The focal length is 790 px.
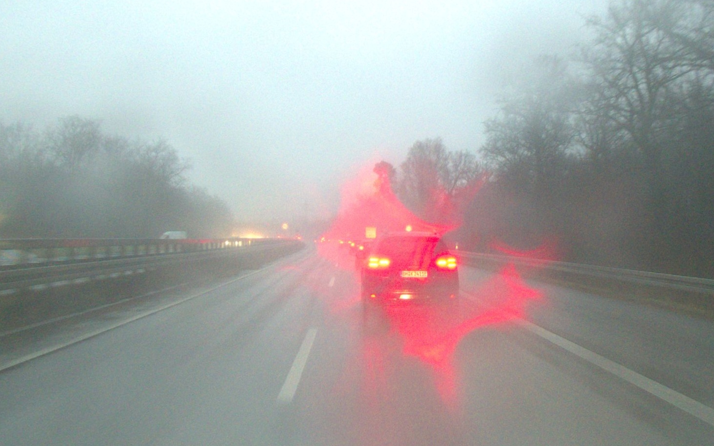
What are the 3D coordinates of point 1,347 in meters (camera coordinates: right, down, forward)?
(-4.97, 1.67, 11.25)

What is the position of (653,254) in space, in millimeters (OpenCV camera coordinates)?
(12565, 1272, 32993)

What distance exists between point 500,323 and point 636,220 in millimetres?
22000

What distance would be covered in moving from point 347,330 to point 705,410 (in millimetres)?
7293

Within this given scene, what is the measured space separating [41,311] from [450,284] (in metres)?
7.22

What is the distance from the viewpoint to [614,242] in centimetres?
3351

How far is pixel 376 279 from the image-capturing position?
13600mm

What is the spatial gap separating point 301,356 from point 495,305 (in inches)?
173

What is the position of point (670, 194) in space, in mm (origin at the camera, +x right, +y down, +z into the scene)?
(24592, -2140, 61102)

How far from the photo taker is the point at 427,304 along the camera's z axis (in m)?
13.5

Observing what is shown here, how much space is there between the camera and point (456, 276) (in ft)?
44.4

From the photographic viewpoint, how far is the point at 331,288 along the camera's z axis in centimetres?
1355

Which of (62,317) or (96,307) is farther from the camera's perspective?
(96,307)

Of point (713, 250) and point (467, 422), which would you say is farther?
point (713, 250)

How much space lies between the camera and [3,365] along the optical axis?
9.59m

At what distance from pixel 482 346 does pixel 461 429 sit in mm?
7031

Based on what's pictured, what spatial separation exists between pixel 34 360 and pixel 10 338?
6.15 feet

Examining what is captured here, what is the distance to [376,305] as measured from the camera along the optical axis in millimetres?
13594

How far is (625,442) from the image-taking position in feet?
20.0

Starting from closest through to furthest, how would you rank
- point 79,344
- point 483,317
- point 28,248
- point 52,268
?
point 79,344 < point 483,317 < point 28,248 < point 52,268

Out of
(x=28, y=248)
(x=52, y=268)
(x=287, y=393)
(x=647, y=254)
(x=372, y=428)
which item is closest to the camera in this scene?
(x=372, y=428)

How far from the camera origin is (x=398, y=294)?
44.8ft

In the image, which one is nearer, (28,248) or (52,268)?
(28,248)
